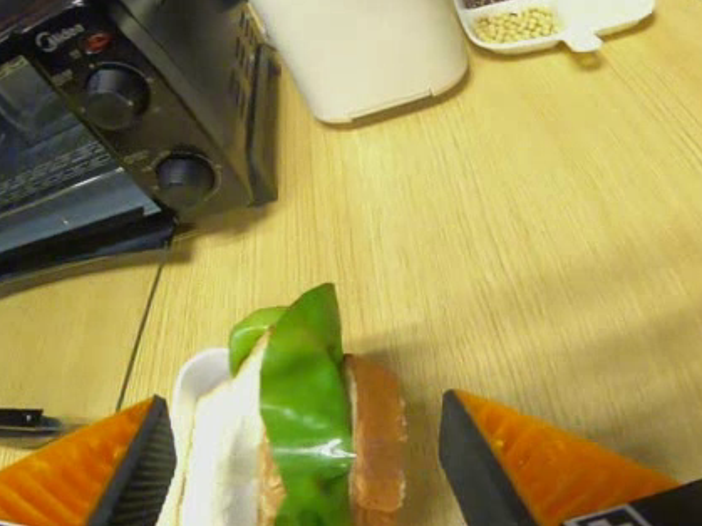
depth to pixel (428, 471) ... 9 in
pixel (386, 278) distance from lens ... 11 in
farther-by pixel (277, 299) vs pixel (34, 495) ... 8 in
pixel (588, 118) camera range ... 12 in
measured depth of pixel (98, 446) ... 5 in
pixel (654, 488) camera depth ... 4 in
